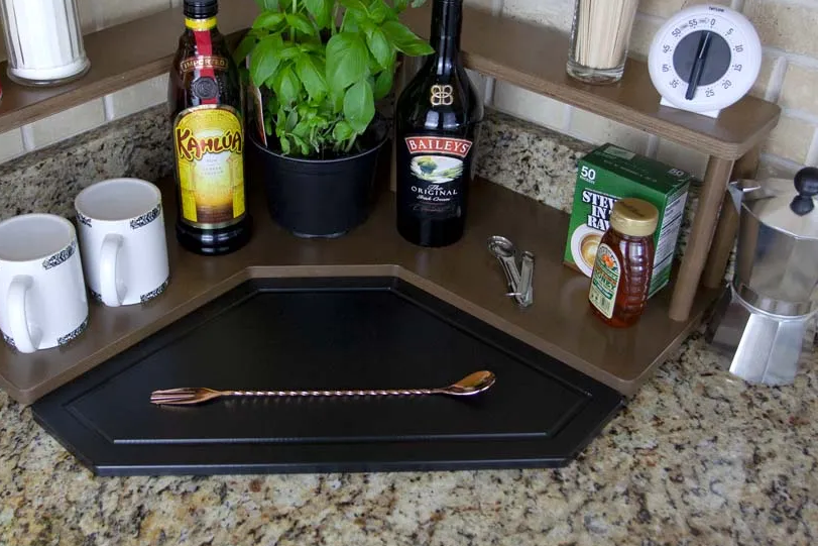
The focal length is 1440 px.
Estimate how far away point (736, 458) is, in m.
1.11
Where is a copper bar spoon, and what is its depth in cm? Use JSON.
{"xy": [204, 393], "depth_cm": 115.1}
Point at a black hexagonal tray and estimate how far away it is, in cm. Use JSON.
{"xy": [328, 358], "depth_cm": 119.7}
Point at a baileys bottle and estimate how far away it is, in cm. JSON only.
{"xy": [437, 127], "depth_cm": 123.8}
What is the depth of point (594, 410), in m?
1.14
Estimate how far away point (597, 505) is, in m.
1.08
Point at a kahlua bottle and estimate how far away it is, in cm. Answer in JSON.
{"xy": [208, 130], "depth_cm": 122.1}
